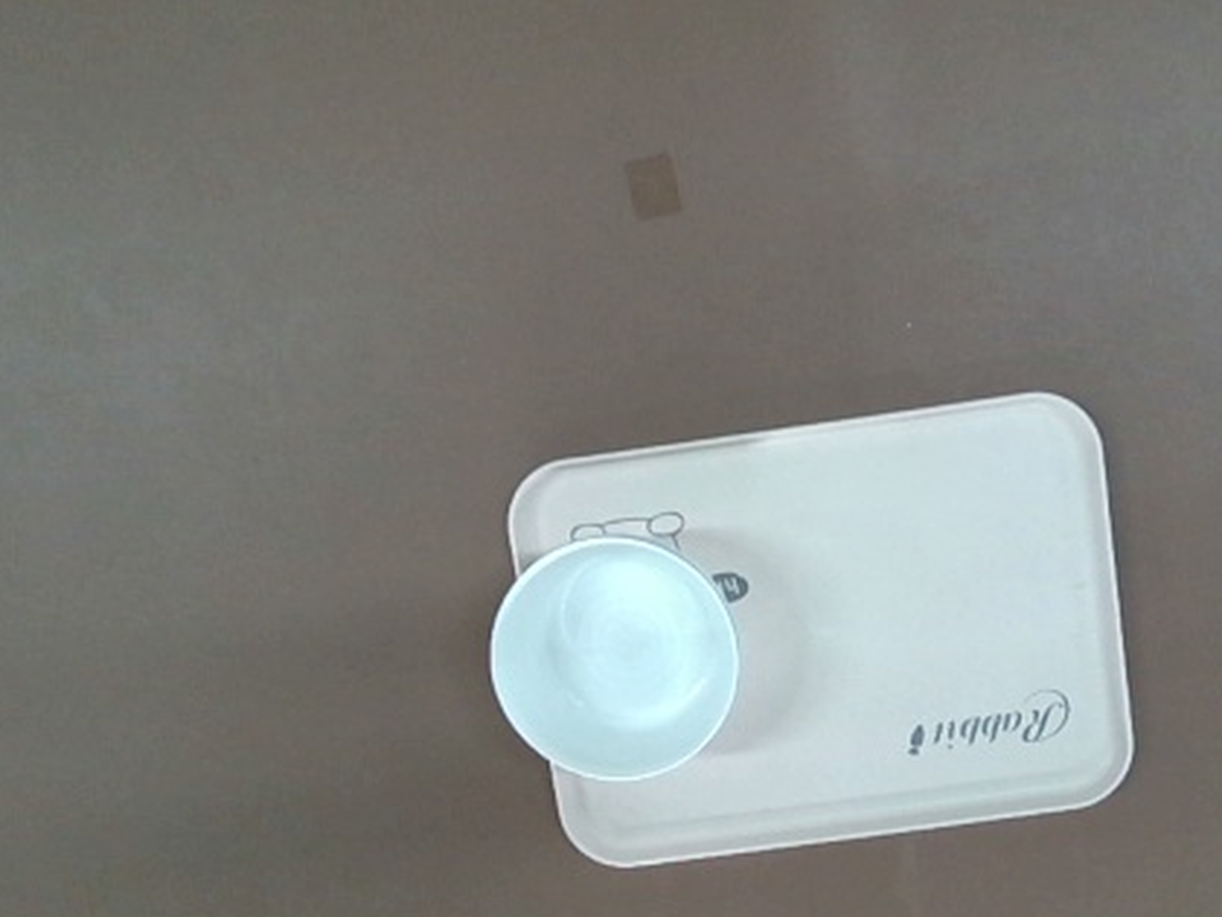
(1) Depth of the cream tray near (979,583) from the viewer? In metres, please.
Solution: 0.585 m
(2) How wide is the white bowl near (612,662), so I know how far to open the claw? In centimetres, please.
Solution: 12.0 cm
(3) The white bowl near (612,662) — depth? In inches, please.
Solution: 22.9 in
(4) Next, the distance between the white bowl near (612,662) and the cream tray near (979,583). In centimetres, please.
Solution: 19.3 cm
